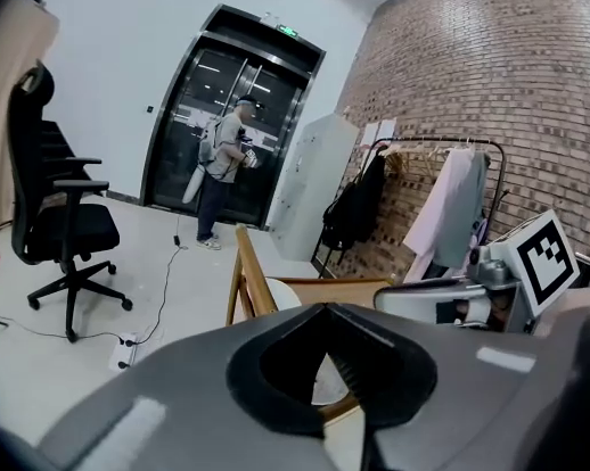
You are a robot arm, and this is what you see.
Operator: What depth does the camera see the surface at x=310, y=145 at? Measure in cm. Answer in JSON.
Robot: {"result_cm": 195.5}
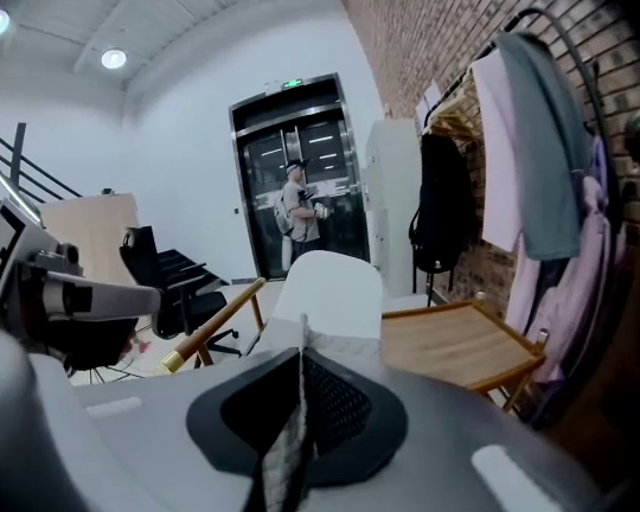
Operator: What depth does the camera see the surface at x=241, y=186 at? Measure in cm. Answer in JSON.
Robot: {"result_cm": 271.0}
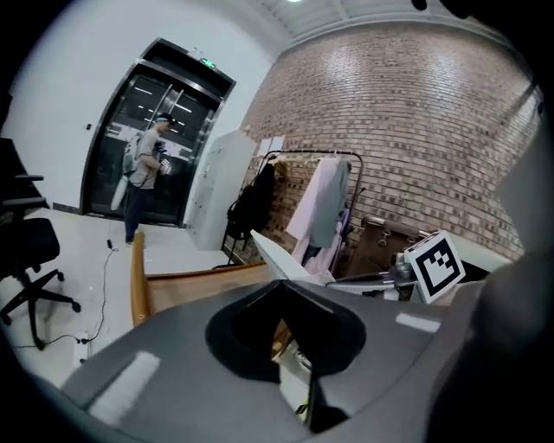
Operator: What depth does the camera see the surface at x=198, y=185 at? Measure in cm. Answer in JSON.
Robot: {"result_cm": 206.0}
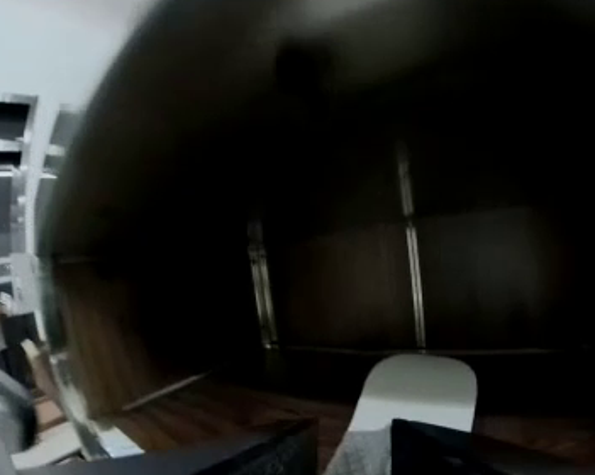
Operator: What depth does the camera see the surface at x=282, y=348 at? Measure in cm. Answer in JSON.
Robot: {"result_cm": 56.9}
